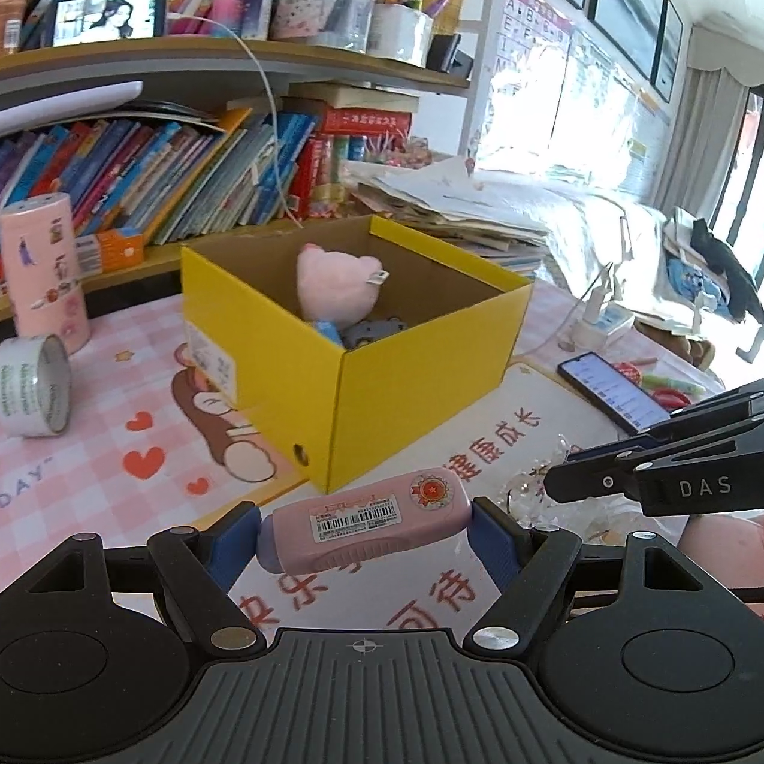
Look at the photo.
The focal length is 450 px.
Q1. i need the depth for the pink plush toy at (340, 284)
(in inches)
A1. 15.6 inches.

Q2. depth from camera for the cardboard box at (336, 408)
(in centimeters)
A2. 26.2 centimeters.

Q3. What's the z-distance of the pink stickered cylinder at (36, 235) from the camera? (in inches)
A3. 12.1 inches.

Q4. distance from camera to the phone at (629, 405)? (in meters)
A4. 0.440 meters.

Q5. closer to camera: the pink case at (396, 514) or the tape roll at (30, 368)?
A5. The pink case.

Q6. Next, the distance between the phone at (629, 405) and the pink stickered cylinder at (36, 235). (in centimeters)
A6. 63.0 centimeters.

